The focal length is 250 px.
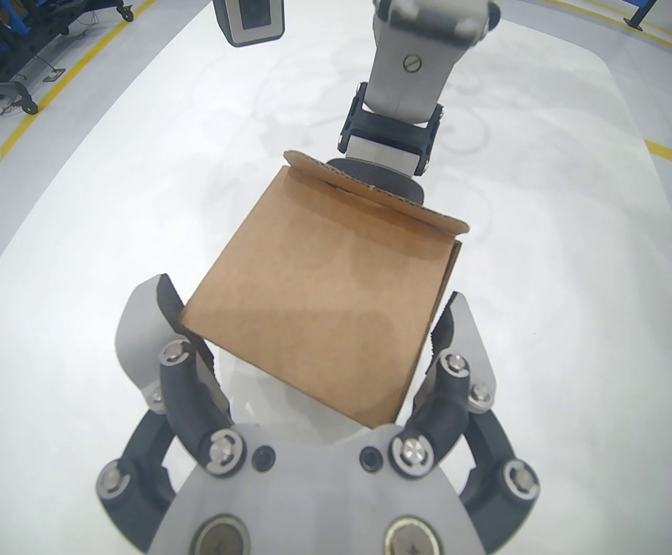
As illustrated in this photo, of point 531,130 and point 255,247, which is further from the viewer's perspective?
point 531,130

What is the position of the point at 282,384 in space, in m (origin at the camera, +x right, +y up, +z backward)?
(-0.024, -0.062, -0.152)

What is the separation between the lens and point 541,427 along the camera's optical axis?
0.480 ft

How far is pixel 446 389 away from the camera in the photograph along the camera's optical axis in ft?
0.247

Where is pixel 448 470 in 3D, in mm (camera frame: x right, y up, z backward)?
(73, -108, -138)

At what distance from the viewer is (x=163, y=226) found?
191 mm

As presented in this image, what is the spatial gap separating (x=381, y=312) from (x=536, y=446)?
149 mm

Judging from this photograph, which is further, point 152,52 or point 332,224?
point 152,52

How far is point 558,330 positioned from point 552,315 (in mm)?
11

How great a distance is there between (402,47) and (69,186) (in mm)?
275

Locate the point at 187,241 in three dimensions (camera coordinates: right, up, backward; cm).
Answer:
(-10.1, 3.0, -18.7)

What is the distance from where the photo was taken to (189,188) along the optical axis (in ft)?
0.671

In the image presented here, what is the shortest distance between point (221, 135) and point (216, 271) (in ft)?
0.632

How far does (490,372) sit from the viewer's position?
8.6 cm

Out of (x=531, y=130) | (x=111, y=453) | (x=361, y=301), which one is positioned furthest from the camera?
(x=531, y=130)

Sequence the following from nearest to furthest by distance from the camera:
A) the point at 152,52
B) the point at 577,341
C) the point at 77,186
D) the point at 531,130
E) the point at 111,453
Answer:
the point at 111,453 → the point at 577,341 → the point at 77,186 → the point at 531,130 → the point at 152,52

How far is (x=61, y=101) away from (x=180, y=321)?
2.014 meters

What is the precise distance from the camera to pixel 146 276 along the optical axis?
175mm

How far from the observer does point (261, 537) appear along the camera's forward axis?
0.142ft

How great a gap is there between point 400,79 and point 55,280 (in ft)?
0.845

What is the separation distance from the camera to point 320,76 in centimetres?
26.1

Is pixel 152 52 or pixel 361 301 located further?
pixel 152 52

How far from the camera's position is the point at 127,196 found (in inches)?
7.90
